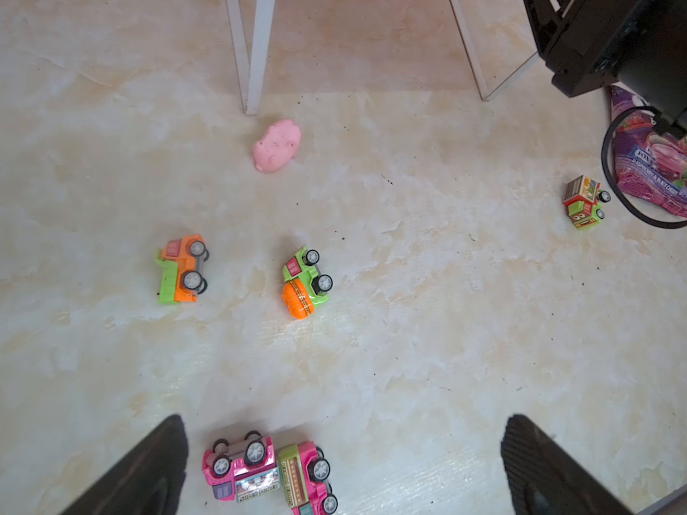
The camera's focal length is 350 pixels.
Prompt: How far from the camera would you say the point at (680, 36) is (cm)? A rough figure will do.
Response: About 15 cm.

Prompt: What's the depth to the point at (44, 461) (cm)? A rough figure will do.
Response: About 24 cm.

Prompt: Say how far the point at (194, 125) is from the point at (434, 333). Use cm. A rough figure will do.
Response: About 28 cm.

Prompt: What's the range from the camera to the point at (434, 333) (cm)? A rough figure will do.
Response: About 34 cm.

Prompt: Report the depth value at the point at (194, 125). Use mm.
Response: About 307 mm.

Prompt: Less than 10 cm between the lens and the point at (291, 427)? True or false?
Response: False.

